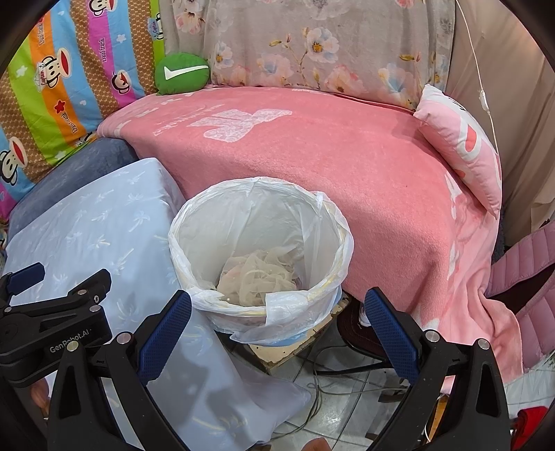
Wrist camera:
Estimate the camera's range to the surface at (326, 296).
0.231 metres
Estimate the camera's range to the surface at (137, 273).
0.254 metres
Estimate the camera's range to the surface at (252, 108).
0.616 metres
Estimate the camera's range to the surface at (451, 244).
0.278 metres
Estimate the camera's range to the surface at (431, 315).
0.278 metres
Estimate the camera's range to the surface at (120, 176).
0.442 metres
